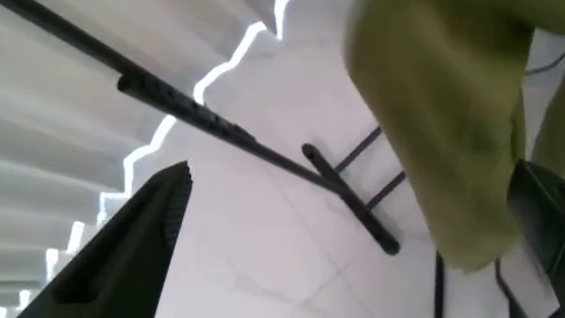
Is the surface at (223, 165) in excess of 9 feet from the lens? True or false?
false

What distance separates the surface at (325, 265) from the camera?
Estimated at 3.7 feet.

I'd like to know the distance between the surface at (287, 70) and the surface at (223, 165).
Around 1.2 feet.

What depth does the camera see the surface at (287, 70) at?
Its depth is about 4.6 feet.

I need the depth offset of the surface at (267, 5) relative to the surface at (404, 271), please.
It's 1.2 feet deeper.

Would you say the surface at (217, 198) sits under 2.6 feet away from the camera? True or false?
false

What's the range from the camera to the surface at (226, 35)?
The surface at (226, 35) sits about 4.7 feet away.

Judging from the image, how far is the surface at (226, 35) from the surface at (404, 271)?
They're about 3.1 feet apart.

